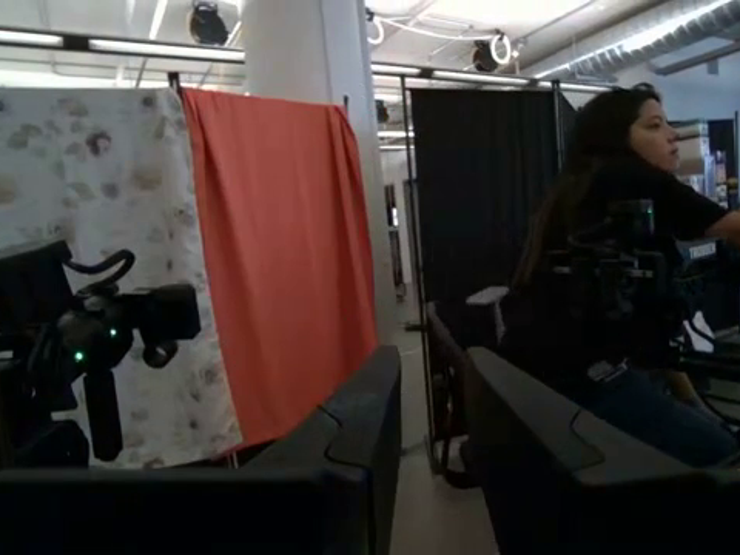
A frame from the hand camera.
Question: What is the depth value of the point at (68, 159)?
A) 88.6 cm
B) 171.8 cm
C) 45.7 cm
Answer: B

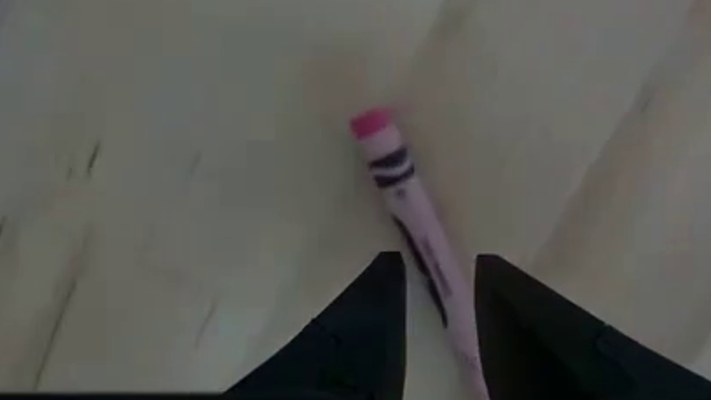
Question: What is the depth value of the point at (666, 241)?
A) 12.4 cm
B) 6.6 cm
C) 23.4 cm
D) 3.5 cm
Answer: A

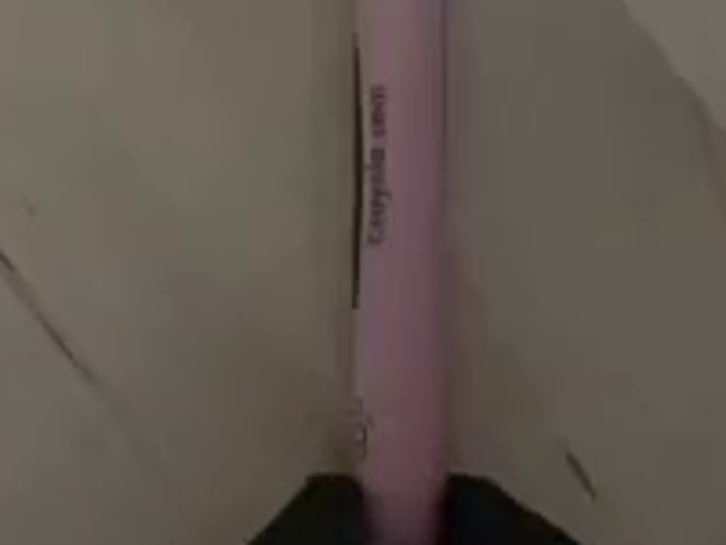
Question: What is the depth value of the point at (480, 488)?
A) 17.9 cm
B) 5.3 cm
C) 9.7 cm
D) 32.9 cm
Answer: C

